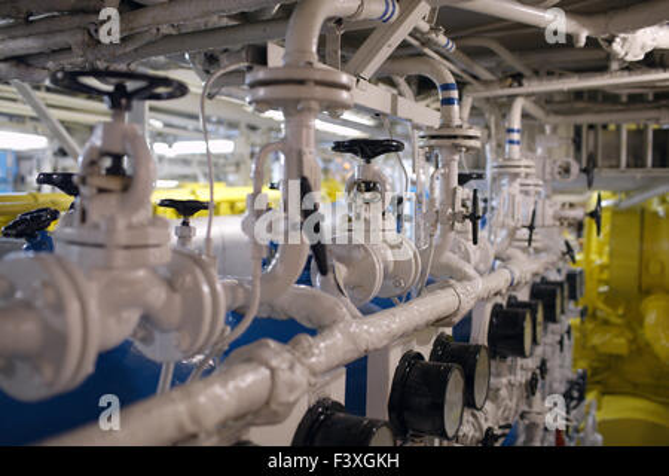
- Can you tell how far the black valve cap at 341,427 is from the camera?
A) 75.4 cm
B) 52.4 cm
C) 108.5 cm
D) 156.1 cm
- D
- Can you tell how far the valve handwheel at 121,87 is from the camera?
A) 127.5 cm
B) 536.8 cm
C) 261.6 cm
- A
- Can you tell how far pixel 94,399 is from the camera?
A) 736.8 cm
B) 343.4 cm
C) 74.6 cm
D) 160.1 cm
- D
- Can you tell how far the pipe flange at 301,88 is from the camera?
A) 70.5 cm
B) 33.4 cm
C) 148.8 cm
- C
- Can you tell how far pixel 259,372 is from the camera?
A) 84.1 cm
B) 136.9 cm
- B
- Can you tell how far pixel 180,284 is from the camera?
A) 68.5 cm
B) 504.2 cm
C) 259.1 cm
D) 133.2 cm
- D
